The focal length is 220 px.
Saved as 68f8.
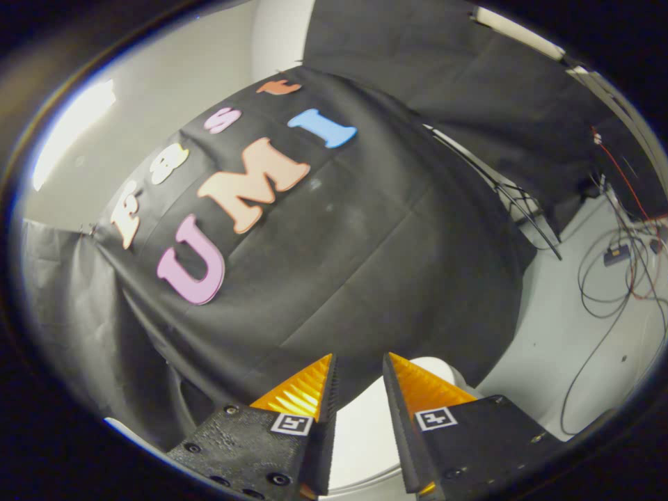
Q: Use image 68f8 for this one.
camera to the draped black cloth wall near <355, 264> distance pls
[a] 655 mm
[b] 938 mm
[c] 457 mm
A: a
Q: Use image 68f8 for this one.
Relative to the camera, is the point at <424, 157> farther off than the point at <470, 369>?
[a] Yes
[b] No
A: a
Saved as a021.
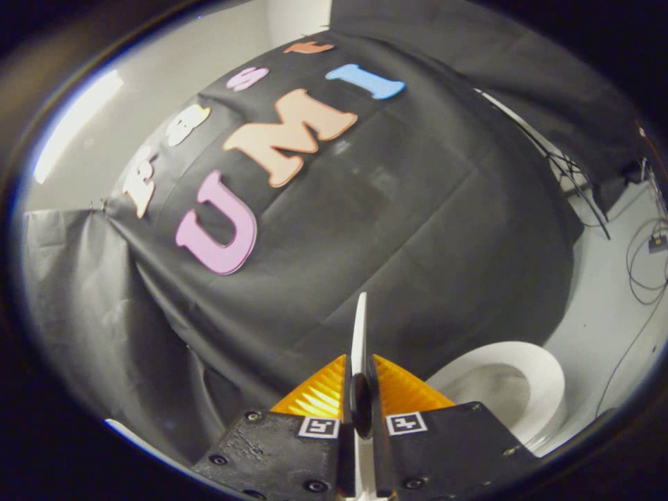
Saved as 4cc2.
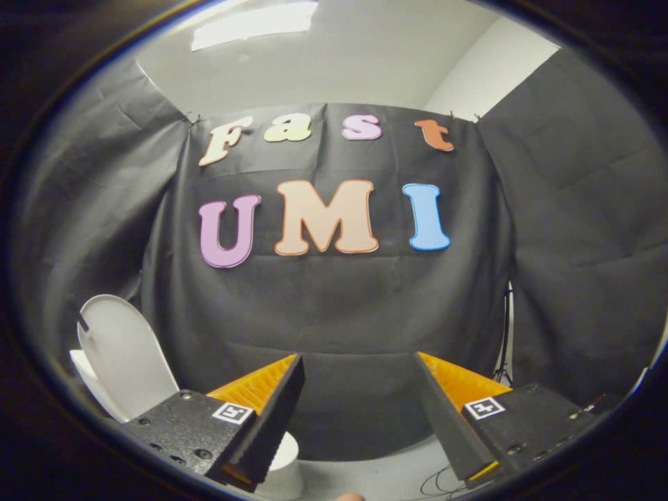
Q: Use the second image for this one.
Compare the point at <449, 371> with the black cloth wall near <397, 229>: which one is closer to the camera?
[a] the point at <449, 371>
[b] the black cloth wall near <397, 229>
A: a
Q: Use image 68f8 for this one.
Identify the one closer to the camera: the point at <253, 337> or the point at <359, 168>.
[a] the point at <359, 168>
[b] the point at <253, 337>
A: b
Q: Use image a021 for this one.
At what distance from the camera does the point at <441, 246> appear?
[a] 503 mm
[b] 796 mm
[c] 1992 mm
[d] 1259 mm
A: a
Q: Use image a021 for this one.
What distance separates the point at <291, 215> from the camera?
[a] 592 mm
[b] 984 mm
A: a
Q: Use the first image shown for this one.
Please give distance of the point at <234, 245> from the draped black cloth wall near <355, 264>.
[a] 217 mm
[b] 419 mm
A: b
